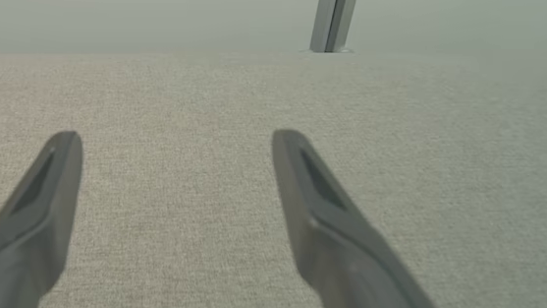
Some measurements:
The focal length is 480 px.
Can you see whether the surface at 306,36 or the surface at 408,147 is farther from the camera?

the surface at 306,36

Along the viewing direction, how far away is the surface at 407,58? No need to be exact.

21 inches

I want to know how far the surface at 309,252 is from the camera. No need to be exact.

3 inches

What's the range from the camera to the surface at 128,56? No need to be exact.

18 inches

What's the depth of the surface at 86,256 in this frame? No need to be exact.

10 inches

